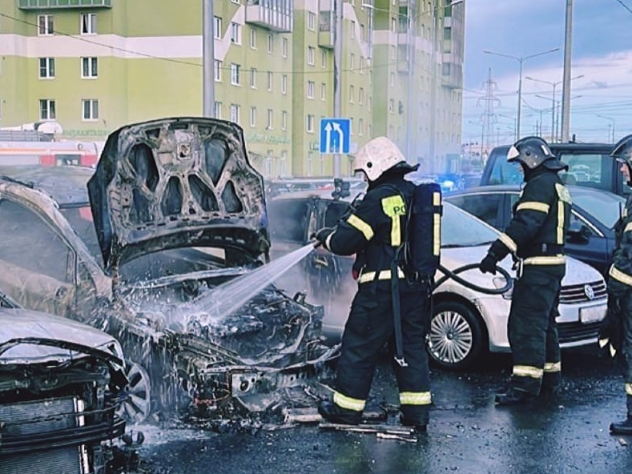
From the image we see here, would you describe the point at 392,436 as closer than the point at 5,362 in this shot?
No

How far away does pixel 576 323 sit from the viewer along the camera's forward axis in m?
8.79

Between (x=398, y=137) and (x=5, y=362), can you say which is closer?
(x=5, y=362)

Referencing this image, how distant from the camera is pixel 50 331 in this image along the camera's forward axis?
5221 millimetres

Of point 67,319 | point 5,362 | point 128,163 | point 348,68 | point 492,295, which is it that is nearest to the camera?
point 5,362

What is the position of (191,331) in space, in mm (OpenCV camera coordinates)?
(-797, 605, 6719)

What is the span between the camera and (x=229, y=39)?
55.4 meters

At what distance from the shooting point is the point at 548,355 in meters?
8.11

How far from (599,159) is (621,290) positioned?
6.67m

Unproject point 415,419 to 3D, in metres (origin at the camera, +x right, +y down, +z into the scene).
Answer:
(0.65, 1.20, 6.91)

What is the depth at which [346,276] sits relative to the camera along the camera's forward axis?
9714 millimetres

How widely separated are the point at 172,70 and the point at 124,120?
12.2 feet

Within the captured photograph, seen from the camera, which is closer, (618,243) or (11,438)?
(11,438)

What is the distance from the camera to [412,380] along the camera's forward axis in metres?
6.87

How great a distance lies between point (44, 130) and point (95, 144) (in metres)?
2.72

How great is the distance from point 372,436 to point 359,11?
63.9 meters

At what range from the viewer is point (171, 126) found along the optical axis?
7.28m

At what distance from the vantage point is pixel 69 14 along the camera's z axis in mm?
53251

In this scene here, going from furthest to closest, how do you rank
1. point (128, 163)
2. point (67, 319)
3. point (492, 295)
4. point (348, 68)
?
point (348, 68) > point (492, 295) > point (128, 163) > point (67, 319)

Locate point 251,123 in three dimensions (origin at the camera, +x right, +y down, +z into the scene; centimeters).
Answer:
(-359, -623, 5860)

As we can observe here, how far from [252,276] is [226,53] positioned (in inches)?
1919

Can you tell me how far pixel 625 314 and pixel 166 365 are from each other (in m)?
3.03

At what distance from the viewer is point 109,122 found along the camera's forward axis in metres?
53.2
